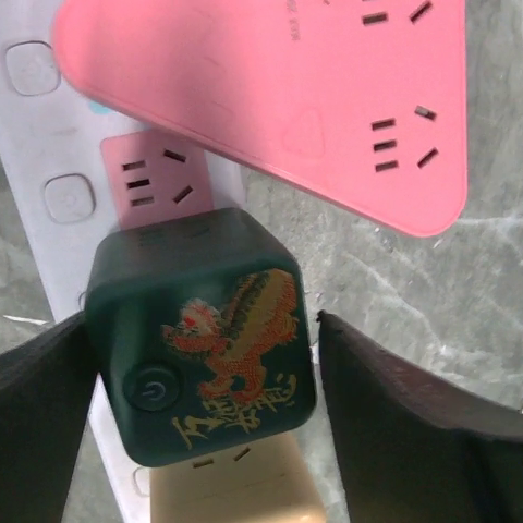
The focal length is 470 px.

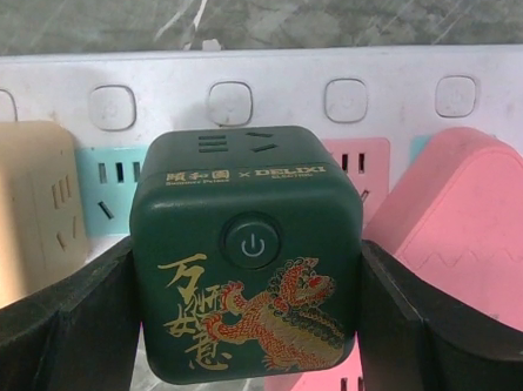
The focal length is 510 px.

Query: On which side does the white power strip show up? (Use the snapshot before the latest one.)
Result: Left
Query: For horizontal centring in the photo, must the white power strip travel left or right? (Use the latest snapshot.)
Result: Left
